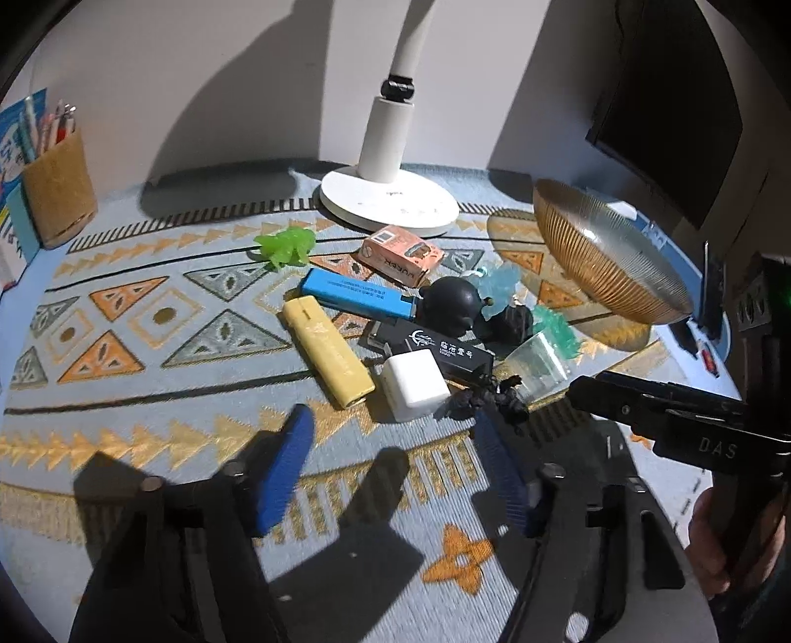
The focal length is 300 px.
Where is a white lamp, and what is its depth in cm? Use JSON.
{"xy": [388, 198], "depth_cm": 29.6}
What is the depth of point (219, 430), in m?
0.134
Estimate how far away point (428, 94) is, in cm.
30.9
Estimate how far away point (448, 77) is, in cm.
29.3
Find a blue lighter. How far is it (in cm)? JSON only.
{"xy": [356, 293], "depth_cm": 20.2}
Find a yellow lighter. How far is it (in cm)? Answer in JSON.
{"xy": [329, 357], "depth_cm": 16.6}
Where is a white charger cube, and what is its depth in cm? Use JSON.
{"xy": [416, 385], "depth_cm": 14.8}
